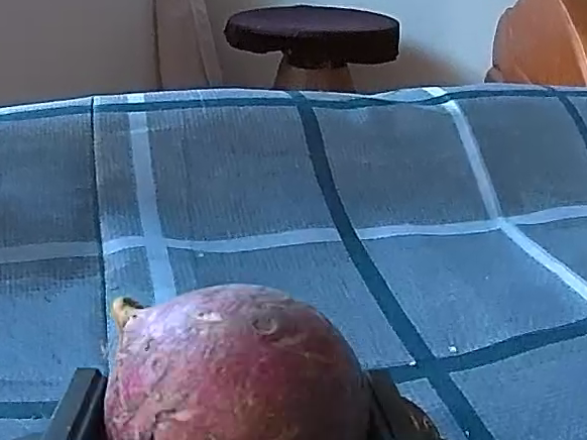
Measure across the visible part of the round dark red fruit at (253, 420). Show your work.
Actual span ≈ 4.3 cm
Opposite edges: (105, 420), (369, 420)
Span in the image = 369 − 105 = 264 px
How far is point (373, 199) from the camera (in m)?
0.356
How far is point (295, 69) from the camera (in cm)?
213.5
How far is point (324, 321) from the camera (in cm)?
10.2
